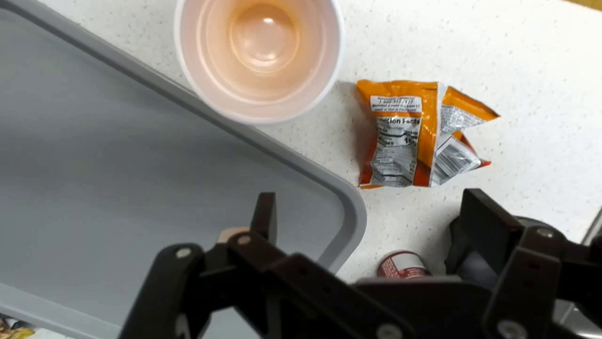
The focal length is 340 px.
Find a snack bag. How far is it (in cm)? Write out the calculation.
Position in the image: (421, 153)
Edge pixels: (427, 82), (430, 186)
Span in pixels = √((430 - 427)² + (186 - 82)²) = 104 px
True span ≈ 8.9 cm
Distance = focal length × true span / span in pixels = 340 × 8.9 / 104 = 29.1 cm
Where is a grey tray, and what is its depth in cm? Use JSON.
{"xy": [134, 174], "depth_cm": 32.9}
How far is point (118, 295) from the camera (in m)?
0.377
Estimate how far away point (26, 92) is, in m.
0.295
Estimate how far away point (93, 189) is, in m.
0.330
